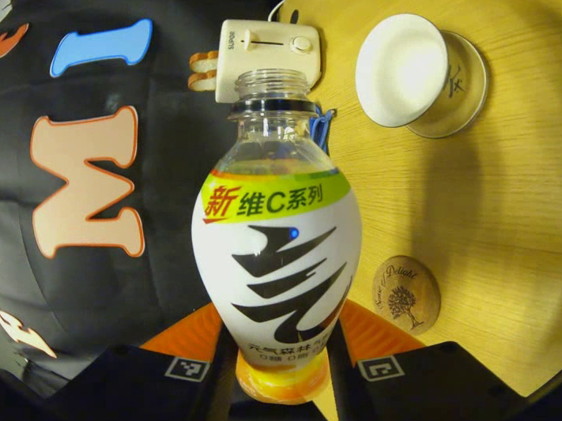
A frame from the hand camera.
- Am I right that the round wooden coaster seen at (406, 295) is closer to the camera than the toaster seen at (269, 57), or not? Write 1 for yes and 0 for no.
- 1
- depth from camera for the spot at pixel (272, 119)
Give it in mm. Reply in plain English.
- From where the picture was taken, the spot at pixel (272, 119) is about 77 mm away.
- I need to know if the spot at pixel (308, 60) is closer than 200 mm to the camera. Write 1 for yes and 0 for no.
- 0
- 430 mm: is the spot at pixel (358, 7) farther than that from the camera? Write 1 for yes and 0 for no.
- 0
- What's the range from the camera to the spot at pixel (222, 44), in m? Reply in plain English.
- The estimated depth of the spot at pixel (222, 44) from the camera is 0.328 m.
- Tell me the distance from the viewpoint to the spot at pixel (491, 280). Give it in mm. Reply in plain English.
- The z-distance from the camera to the spot at pixel (491, 280) is 142 mm.
